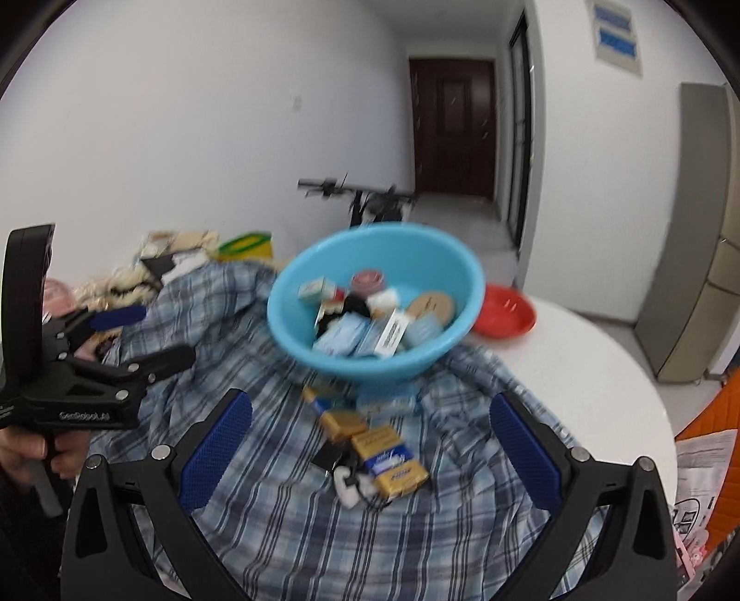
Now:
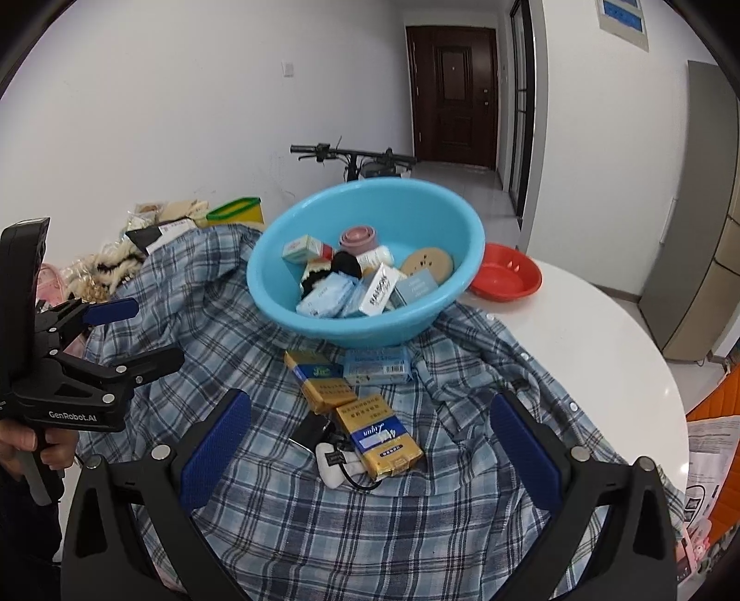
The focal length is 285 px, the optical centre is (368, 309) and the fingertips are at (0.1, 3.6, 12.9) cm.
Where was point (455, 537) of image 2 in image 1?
[458, 548]
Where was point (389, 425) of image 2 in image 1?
[399, 451]
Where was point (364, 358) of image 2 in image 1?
[375, 393]
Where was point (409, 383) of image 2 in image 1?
[415, 415]
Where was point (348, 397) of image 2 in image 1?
[361, 427]
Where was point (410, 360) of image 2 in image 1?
[416, 395]
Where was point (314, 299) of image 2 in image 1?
[329, 339]
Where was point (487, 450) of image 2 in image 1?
[486, 472]
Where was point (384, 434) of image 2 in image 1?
[394, 459]
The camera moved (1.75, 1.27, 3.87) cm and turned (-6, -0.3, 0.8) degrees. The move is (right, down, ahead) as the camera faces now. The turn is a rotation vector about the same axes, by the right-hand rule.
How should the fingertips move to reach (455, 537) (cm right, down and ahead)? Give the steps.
In image 1: (458, 548)
Lens distortion: too large to triangulate
Depth ≈ 19.1 cm
Right of the camera ≈ 8.1 cm
Down from the camera ≈ 21.0 cm
Offset = (right, down, depth) - fingertips = (8.1, 21.0, 19.1) - (0.1, 3.6, 12.9) = (8.0, 17.4, 6.2) cm
Between the fingers? no
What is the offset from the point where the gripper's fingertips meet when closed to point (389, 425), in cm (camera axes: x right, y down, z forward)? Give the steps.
In image 1: (399, 451)
Lens distortion: too large to triangulate
Depth ≈ 27.2 cm
Right of the camera ≈ 2.2 cm
Down from the camera ≈ 11.7 cm
Offset = (right, down, depth) - fingertips = (2.2, 11.7, 27.2) - (0.1, 3.6, 12.9) = (2.1, 8.1, 14.3) cm
Between the fingers? no
